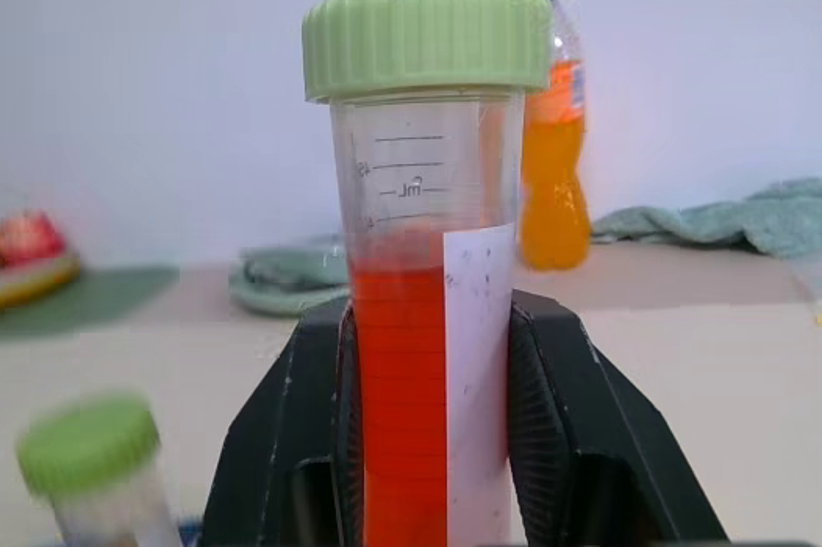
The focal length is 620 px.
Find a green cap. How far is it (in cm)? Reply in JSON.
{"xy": [439, 33], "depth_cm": 7.0}
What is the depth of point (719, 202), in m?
0.596
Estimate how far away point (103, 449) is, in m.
0.147
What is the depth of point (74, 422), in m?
0.161
